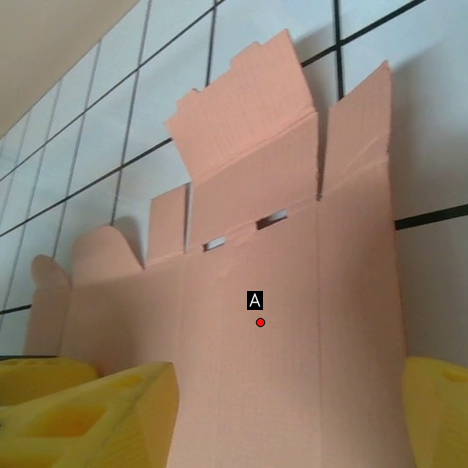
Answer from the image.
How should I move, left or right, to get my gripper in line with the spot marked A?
Left!
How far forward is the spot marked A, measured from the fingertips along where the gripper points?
7.0 centimetres more.
